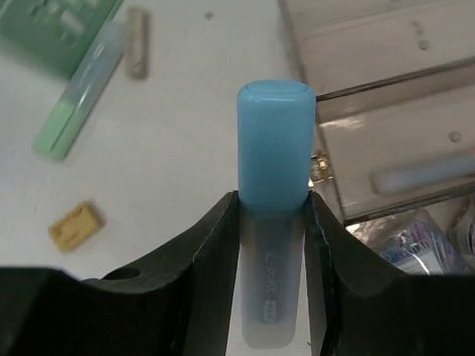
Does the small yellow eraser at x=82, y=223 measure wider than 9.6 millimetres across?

Yes

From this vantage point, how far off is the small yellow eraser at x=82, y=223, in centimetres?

28.7 centimetres

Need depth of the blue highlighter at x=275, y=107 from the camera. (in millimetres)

122 millimetres

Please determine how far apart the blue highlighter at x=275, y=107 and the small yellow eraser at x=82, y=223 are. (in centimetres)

22.9 centimetres

